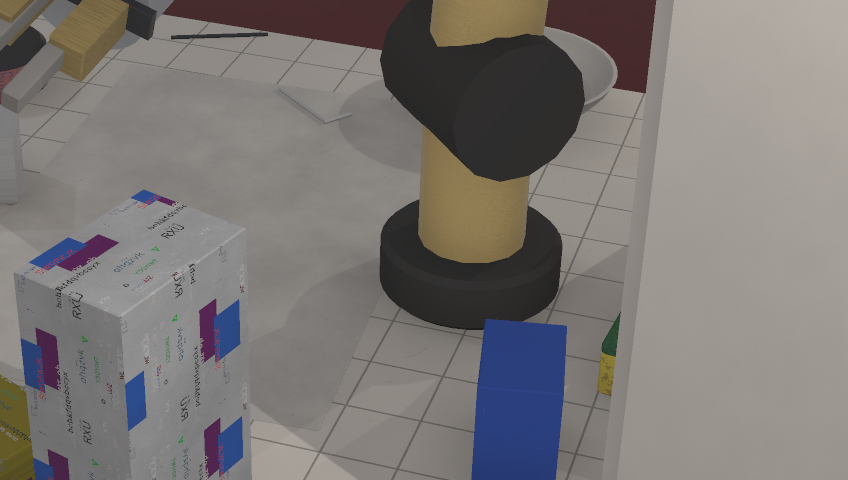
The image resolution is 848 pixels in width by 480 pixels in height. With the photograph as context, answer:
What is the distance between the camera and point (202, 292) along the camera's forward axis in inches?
32.01

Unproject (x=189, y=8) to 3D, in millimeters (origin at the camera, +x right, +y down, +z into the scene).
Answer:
(-405, -400, 3040)

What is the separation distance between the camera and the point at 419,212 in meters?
1.070

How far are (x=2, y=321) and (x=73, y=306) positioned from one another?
28.6 cm

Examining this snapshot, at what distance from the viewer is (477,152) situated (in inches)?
38.98

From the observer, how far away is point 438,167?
3.380 ft

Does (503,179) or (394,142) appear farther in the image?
(394,142)

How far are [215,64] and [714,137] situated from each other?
0.726m

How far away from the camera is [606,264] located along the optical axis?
1.123 meters

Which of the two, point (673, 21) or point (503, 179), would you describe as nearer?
point (673, 21)

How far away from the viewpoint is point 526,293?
1049 mm

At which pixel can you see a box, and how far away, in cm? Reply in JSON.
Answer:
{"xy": [519, 401], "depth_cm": 90.0}

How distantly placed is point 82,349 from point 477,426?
0.224 meters

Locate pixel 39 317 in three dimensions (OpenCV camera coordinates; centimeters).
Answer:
(-17.3, 3.5, 79.5)

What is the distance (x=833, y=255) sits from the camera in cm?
68.0

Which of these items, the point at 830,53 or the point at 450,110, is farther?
the point at 450,110

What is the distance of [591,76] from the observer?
1.307m

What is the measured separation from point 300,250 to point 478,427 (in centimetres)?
25.5
